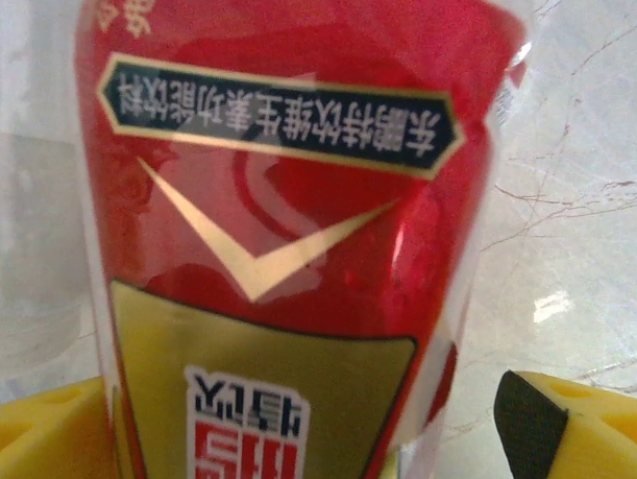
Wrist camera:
Operator: Does the spot at (534, 239) or the spot at (209, 188) sit farther from the camera?
Robot: the spot at (534, 239)
Operator: Does the red-labelled bottle at (280, 197) or the spot at (628, 182) sit farther from the camera?
Robot: the spot at (628, 182)
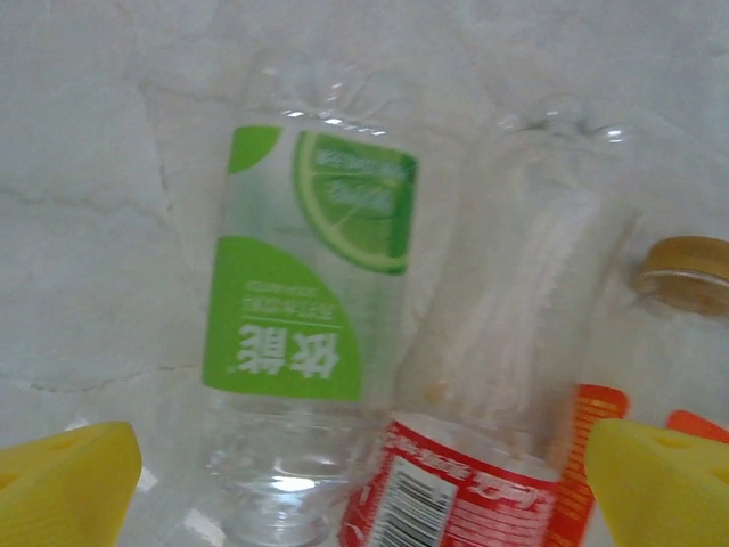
Operator: Does the spot at (537, 320) or the spot at (605, 122) sit farther from the camera?
Robot: the spot at (605, 122)
Operator: Does the spot at (655, 296) or the spot at (34, 149) sit farther from the camera?
Robot: the spot at (655, 296)
